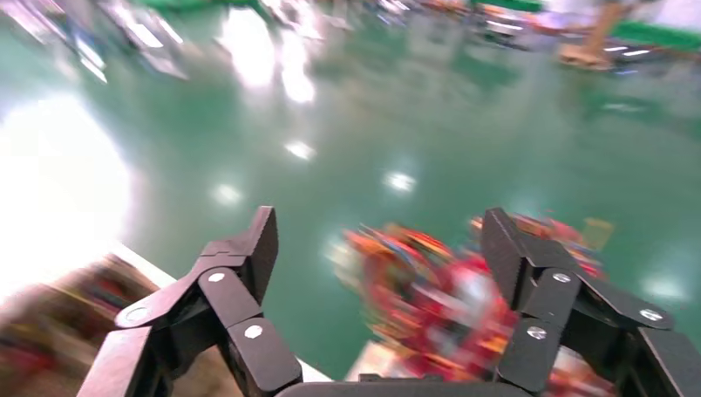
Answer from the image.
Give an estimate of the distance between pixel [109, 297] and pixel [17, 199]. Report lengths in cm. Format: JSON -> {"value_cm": 66.7}
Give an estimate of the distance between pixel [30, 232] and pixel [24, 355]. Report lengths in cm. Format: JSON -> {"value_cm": 54.7}
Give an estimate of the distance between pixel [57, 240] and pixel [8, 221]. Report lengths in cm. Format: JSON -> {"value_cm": 13.8}
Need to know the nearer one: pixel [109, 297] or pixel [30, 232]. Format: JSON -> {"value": "pixel [109, 297]"}
